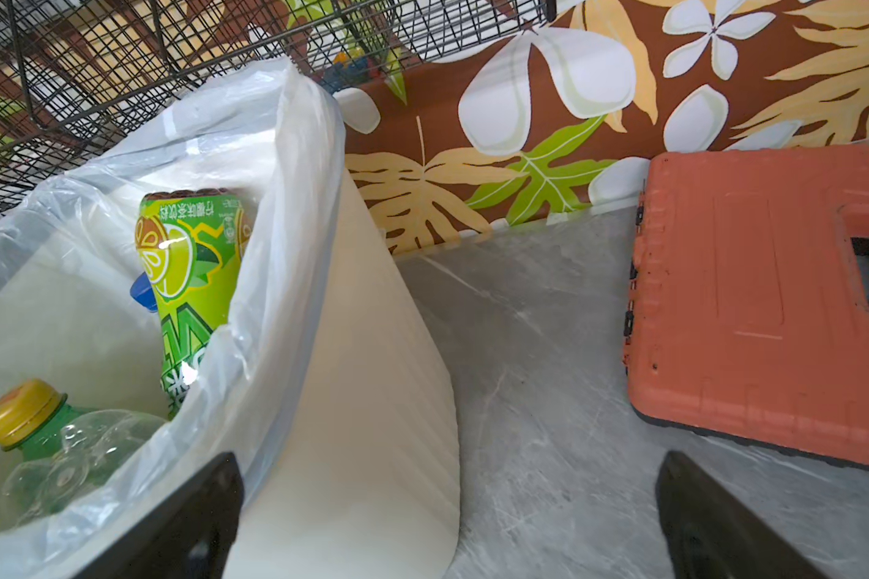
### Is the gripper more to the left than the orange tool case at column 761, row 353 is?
Yes.

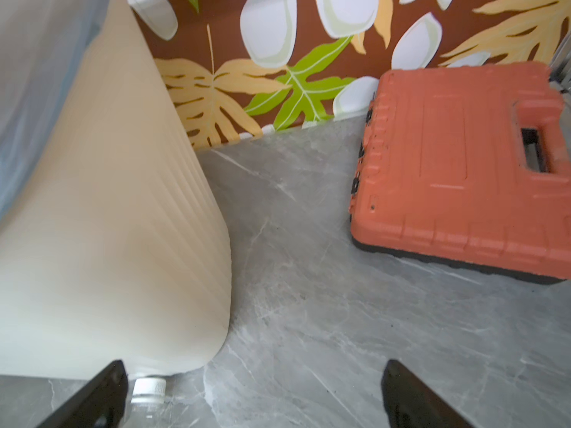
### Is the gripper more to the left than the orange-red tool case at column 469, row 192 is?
Yes.

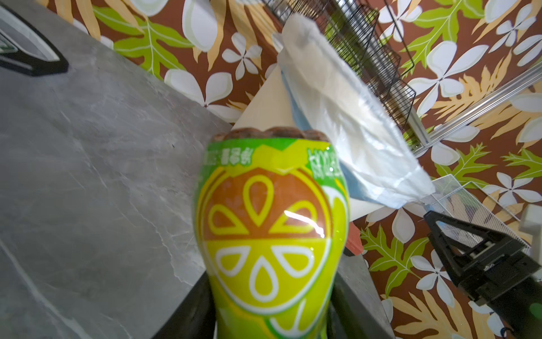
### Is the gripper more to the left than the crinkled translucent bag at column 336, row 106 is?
Yes.

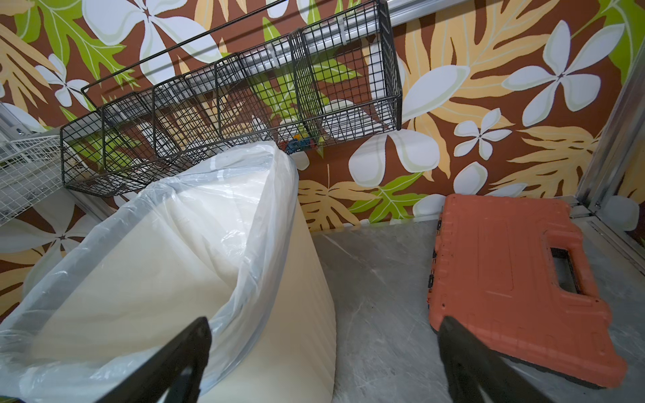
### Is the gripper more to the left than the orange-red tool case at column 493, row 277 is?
Yes.

